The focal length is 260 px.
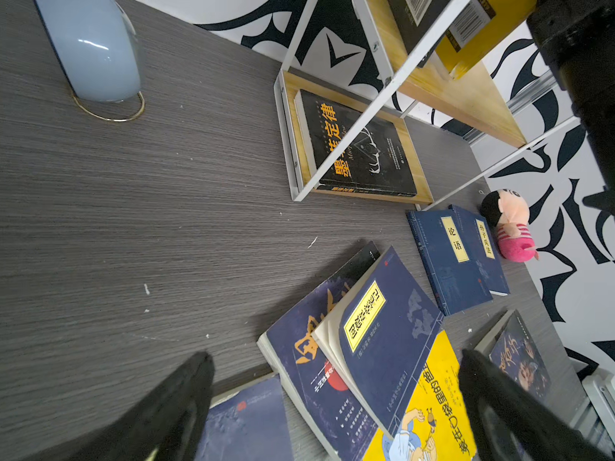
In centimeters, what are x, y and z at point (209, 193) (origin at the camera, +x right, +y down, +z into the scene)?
(-11.2, -4.2, 31.4)

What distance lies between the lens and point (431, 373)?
0.353 m

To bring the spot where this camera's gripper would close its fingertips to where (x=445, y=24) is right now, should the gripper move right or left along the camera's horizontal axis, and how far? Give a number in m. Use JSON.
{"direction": "right", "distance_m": 0.083}

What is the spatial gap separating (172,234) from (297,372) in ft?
0.598

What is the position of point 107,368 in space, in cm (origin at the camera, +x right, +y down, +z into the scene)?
(-15.3, 10.0, 22.3)

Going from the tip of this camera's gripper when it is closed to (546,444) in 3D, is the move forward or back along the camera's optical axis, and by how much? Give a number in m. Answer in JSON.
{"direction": "back", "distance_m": 0.037}

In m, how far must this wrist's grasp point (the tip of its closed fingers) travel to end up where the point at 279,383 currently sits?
0.191

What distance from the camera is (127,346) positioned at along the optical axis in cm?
23.2

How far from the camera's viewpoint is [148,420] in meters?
0.062

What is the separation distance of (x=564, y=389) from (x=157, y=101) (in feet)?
2.956

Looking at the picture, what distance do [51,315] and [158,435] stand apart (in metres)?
0.219

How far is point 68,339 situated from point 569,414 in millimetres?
820

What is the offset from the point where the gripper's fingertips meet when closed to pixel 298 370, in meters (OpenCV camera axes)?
(-0.017, 0.084, 0.172)

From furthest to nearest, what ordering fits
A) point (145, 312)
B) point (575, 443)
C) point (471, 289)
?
1. point (471, 289)
2. point (145, 312)
3. point (575, 443)

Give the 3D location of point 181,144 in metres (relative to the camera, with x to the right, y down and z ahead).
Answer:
(-0.147, -0.096, 0.320)

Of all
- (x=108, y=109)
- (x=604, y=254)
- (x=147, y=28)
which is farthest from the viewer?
(x=604, y=254)

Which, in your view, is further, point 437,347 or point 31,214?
point 437,347

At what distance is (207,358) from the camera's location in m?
0.091

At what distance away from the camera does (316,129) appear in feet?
1.182

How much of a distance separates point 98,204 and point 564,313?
1.001 metres

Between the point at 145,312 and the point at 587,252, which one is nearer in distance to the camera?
the point at 145,312

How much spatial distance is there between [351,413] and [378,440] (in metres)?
0.053

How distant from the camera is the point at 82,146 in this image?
0.890 feet

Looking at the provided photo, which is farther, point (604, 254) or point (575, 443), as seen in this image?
point (604, 254)

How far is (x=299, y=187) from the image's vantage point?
0.345 meters

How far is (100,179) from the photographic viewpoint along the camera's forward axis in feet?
0.880

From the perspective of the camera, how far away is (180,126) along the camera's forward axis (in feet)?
1.075
